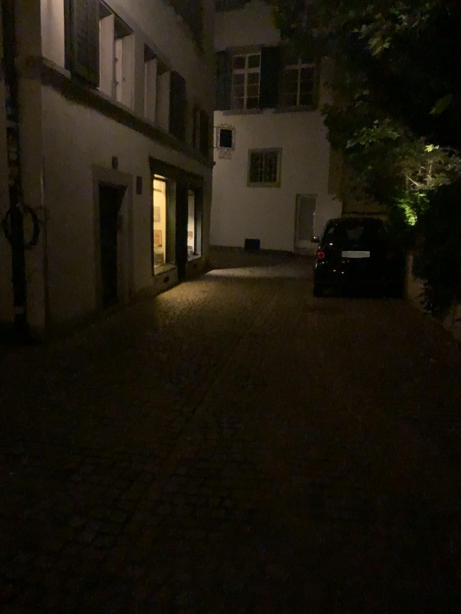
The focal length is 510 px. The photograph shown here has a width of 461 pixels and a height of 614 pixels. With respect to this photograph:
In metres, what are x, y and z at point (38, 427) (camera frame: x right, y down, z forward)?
(-1.33, 0.89, 3.58)

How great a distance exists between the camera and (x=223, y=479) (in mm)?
2988

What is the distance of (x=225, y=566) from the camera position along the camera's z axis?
2236 mm

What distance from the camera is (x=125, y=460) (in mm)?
3180

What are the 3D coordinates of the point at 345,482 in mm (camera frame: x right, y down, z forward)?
(671, 1050, 2959)

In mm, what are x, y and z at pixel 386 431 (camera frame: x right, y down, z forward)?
(1115, 935, 3643)

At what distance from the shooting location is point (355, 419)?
3857mm

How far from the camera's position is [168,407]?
13.3 feet

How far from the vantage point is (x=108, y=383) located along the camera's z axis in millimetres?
4527

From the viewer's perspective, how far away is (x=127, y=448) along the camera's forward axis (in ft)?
11.0

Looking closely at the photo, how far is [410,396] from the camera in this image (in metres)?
4.37

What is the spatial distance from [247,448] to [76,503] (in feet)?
3.80

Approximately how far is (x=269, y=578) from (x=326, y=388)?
2.52 m

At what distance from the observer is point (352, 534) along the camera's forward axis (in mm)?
2467
